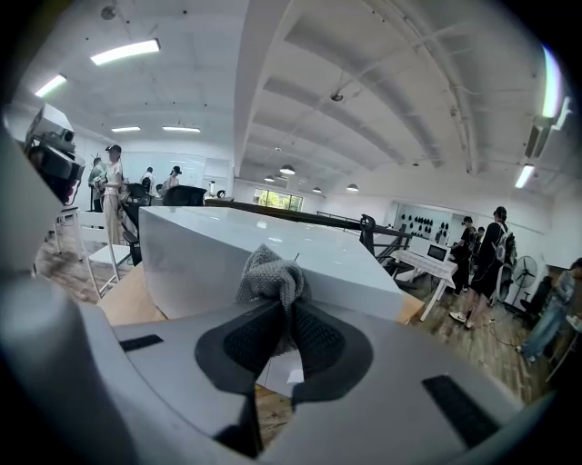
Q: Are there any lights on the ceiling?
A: Yes, there are several.
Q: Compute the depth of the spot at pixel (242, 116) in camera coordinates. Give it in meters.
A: 1.51 m.
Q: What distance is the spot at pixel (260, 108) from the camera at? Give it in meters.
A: 3.02 m.
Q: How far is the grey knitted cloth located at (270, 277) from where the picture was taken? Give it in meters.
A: 0.11 m.
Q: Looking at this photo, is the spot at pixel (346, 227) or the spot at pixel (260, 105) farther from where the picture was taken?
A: The spot at pixel (260, 105).
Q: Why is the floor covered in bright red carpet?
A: The floor isn't red carpet; it has a brownish wood look.
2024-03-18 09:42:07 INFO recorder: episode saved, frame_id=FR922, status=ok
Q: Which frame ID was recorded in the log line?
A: FR922
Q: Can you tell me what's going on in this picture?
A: A gripper holds a piece of cloth near a glossy white surface in a bright, busy room where several people are standing around.
